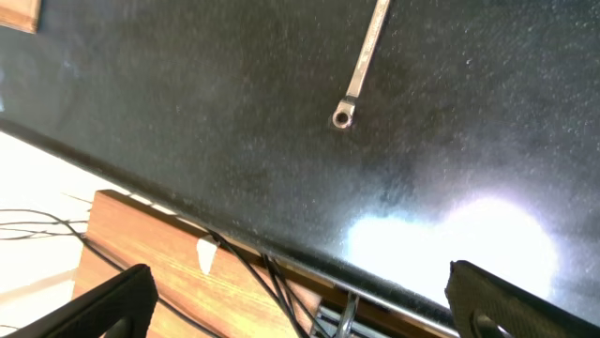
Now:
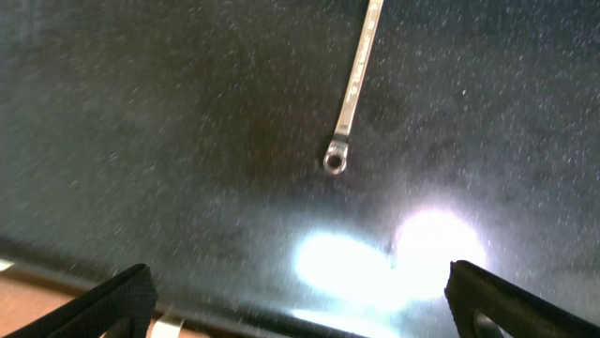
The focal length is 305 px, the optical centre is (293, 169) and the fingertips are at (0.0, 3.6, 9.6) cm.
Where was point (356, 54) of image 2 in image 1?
[369, 27]
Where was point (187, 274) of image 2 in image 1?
[223, 202]
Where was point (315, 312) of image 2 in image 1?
[318, 242]
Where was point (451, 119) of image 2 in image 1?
[452, 87]
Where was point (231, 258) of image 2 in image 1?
[256, 193]
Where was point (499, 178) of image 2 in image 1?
[493, 143]
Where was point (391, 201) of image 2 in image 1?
[390, 156]
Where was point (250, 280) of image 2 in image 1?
[270, 212]
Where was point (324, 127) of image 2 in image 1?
[339, 89]
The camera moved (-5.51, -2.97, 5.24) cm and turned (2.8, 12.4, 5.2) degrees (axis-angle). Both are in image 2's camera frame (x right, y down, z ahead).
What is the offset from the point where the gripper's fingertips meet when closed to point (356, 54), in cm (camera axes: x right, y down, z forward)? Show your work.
In image 1: (369, 27)
Lens distortion: small
Without the rotation = (369, 27) rotated by (-2.8, -12.4, -5.2) degrees = (289, 45)
Disparity in x = 289 - 356 = -67 px
Pixels from centre = 289 - 293 = -4 px
Depth = (focal length × move right - pixels from centre × move ahead) / disparity = (305 × (-5.51) - (-4) × 5.24) / (-67) = (-1680.55 - (-20.96)) / (-67) = -1659.59 / (-67) = 24.8 cm
Right of the camera = (x - centre x) × depth / focal length = (356 - 293) × 24.8 / 305 = 5.1 cm
Down from the camera = (y - centre y) × depth / focal length = (54 - 169) × 24.8 / 305 = -9.4 cm
From the fingertips = (right, down, depth) - fingertips = (5.1, -9.4, 24.8) - (0.0, 3.6, 9.6) = (5.1, -13.0, 15.2) cm
Between the fingers? no
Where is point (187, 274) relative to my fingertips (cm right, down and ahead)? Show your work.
In image 1: (223, 202)
Lens distortion: small
Without the rotation = (223, 202) rotated by (-2.8, -12.4, -5.2) degrees = (152, 230)
Disparity in y = 230 - 274 = -44 px
Pixels from centre = 230 - 169 = 61 px
Depth = (focal length × move down - pixels from centre × move ahead) / disparity = (305 × (-2.97) - 61 × 5.24) / (-44) = (-905.85 - 319.64) / (-44) = -1225.49 / (-44) = 27.9 cm
Right of the camera = (x - centre x) × depth / focal length = (187 - 293) × 27.9 / 305 = -9.7 cm
Down from the camera = (y - centre y) × depth / focal length = (274 - 169) × 27.9 / 305 = 9.6 cm
From the fingertips = (right, down, depth) - fingertips = (-9.7, 9.6, 27.9) - (0.0, 3.6, 9.6) = (-9.7, 6.0, 18.3) cm
Between the fingers? no
